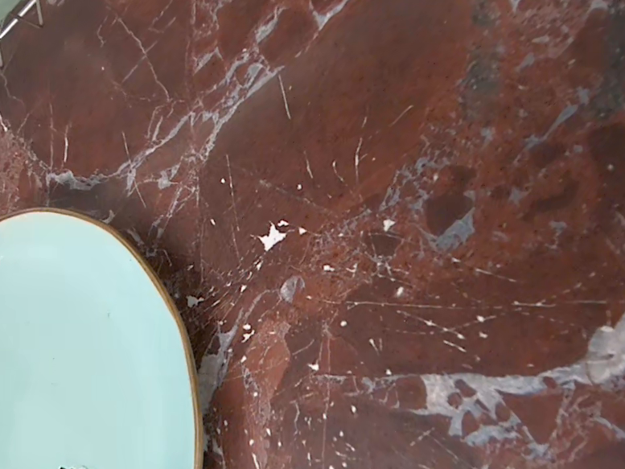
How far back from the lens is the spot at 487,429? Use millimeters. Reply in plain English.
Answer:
The z-distance from the camera to the spot at 487,429 is 195 millimeters.
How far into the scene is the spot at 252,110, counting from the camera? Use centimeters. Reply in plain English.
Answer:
The camera sees the spot at 252,110 at a depth of 25.2 centimeters.
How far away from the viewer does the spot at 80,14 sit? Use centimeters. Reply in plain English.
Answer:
The camera sees the spot at 80,14 at a depth of 31.1 centimeters.
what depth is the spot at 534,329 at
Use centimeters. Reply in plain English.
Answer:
Along the camera's viewing axis, the spot at 534,329 is 19.3 centimeters out.
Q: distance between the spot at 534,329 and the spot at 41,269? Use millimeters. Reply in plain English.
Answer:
The segment joining the spot at 534,329 and the spot at 41,269 has a length of 229 millimeters.
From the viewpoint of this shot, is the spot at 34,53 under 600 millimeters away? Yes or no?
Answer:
Yes
